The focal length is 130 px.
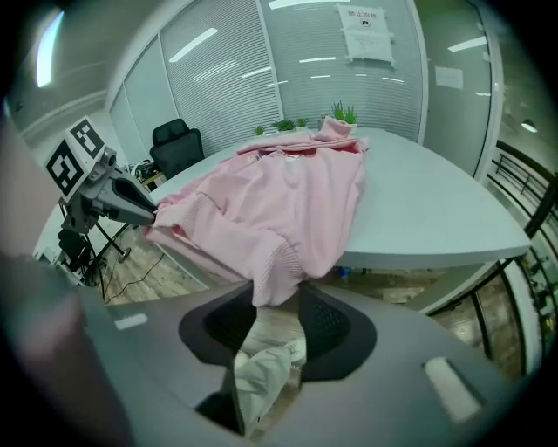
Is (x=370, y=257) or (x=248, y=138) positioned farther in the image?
(x=248, y=138)

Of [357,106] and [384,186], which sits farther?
[357,106]

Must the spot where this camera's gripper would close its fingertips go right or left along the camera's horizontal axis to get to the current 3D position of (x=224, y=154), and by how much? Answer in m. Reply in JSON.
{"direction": "left", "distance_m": 0.253}

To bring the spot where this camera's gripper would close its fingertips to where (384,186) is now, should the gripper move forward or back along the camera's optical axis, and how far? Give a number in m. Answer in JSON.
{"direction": "forward", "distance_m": 0.043}

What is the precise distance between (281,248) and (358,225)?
0.244 ft

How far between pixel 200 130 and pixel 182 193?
1379mm

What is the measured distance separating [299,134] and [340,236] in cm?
35.6

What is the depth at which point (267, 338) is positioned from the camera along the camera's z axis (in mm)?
622

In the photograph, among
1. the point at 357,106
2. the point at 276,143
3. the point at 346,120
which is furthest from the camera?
the point at 357,106

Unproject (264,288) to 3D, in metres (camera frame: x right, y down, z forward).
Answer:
(-0.011, 0.054, 0.095)

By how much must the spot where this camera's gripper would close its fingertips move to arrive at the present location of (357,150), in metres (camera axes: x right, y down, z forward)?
(0.167, -0.191, 0.120)

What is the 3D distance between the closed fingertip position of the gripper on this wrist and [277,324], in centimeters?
82.5

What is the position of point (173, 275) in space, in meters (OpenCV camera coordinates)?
(-1.057, 0.566, 1.045)

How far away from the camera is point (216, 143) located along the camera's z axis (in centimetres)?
115.3

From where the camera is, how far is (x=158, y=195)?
0.325 m

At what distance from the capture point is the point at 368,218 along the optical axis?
0.115m

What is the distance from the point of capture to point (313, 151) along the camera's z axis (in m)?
0.282

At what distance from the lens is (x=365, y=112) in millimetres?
683

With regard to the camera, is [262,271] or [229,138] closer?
[262,271]

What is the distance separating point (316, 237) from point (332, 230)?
13 mm

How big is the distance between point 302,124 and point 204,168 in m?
0.482

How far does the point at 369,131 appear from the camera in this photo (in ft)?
1.773

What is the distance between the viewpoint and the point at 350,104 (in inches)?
26.99

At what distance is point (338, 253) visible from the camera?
8.9cm

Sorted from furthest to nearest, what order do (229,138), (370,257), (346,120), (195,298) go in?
(229,138) → (346,120) → (370,257) → (195,298)

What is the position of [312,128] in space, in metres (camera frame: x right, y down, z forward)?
(0.257, -0.691, 0.882)

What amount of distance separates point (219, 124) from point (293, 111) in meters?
0.694
